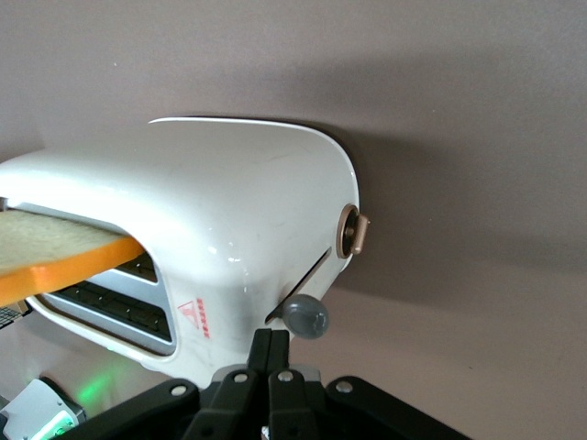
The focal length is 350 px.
(1) quick q: the slice under 25 centimetres from the cam? Return JSON.
Solution: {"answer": true}
(2) Locate any toaster button and estimate the distance from the camera (cm). Return JSON.
Solution: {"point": [306, 316], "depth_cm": 16.6}
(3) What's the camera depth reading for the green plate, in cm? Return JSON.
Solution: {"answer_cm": null}
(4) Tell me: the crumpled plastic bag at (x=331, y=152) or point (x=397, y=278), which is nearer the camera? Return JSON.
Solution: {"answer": null}
(5) Depth to the tan round dial, please. (in cm) Return JSON.
Solution: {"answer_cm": 25.2}
